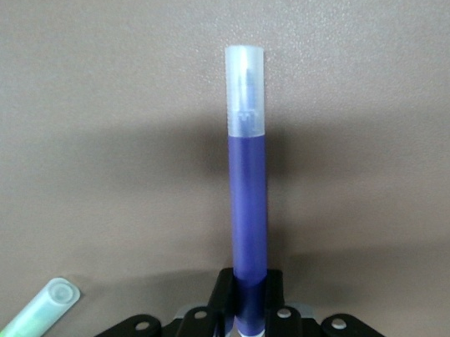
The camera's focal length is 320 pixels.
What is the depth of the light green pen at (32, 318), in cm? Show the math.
Actual size: about 1.5 cm
Endpoints: (23, 309), (45, 332)
Size in the image = sqrt((45 - 23)^2 + (332 - 309)^2) = 32 px
Depth = focal length * actual size / size in the image = 320 * 1.5 / 32 = 15.0 cm
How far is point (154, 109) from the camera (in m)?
0.14
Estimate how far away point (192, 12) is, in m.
0.13
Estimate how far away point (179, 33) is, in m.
0.13
